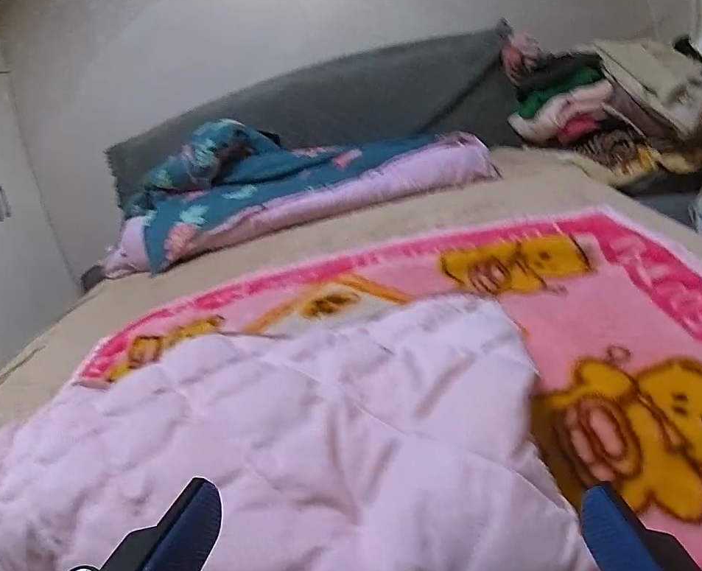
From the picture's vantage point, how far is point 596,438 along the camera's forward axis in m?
0.274

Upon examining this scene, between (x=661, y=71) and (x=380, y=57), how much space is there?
4.144 feet

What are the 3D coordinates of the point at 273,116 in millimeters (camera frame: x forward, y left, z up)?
(2071, 383, 821)

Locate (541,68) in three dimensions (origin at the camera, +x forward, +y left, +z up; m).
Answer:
(1.644, -0.759, 0.950)

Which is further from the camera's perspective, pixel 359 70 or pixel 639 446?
pixel 359 70

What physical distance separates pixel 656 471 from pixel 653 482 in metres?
0.011

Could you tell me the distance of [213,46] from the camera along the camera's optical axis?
2113 mm

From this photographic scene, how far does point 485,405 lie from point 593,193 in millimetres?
935

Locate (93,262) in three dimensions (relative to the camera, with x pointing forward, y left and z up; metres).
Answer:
(2.594, 1.660, 0.207)

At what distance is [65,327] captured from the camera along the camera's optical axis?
1.293 meters

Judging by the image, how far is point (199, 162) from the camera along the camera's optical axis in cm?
158.3

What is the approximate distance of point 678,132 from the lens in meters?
1.234

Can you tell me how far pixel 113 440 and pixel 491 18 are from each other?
2341mm

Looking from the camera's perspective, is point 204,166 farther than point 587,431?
Yes

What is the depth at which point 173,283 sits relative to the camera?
1.279 meters

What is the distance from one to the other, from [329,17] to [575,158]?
1.414 m

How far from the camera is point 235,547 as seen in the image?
7.44 inches

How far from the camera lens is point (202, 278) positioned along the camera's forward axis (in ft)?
3.904

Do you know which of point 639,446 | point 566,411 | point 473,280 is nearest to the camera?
point 639,446

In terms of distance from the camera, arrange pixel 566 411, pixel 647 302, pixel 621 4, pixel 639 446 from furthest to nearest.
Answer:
pixel 621 4 → pixel 647 302 → pixel 566 411 → pixel 639 446

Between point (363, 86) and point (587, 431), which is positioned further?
point (363, 86)

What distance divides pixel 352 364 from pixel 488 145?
190.5 cm

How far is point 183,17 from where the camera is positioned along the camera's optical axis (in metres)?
2.055
